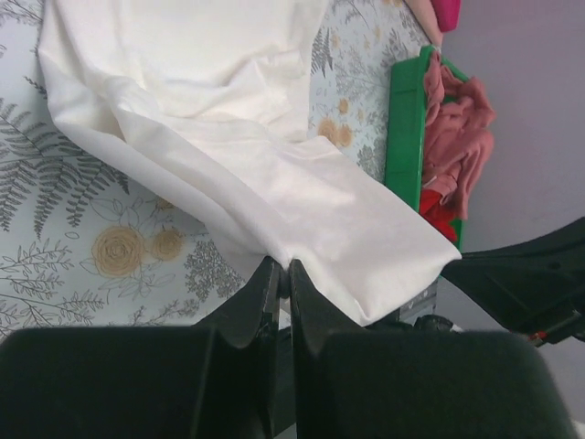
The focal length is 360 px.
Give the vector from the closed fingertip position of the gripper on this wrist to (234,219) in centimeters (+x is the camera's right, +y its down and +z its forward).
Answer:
(-2.3, -2.0, 2.0)

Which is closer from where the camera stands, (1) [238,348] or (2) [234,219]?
(1) [238,348]

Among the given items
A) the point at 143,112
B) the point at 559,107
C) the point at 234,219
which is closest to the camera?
the point at 234,219

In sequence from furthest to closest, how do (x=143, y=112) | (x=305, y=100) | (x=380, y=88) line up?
(x=380, y=88), (x=305, y=100), (x=143, y=112)

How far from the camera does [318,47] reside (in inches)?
16.85

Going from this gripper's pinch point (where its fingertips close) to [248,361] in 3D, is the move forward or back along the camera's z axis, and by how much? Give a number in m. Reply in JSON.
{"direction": "back", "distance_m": 0.103}

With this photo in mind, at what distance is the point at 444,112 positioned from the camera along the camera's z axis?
0.606 meters

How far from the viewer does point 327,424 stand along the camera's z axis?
0.108ft

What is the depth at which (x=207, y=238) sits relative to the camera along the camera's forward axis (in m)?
0.336

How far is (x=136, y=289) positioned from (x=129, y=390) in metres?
0.283

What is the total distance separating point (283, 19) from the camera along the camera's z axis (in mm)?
371

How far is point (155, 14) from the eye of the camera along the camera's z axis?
0.276m

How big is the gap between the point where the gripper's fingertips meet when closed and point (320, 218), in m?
0.143

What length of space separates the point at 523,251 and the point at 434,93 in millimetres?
302

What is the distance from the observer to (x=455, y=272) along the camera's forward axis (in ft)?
0.957

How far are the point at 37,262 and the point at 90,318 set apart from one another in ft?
0.186

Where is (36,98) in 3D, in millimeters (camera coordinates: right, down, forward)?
(-160, -80, 227)

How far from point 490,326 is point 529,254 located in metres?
0.543

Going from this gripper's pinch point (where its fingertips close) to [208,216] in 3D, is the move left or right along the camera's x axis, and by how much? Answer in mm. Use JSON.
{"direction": "left", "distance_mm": 36}

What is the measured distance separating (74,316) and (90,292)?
0.065 ft

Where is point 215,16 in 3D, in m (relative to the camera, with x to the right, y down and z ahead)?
(-0.062, -0.183, 0.315)

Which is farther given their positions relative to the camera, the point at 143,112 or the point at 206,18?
the point at 206,18

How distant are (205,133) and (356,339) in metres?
0.270

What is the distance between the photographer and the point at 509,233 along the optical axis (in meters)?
0.696

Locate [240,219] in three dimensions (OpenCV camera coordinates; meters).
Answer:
(-0.020, -0.001, 0.164)

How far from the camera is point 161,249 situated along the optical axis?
303 millimetres

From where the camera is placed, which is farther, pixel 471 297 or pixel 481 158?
pixel 481 158
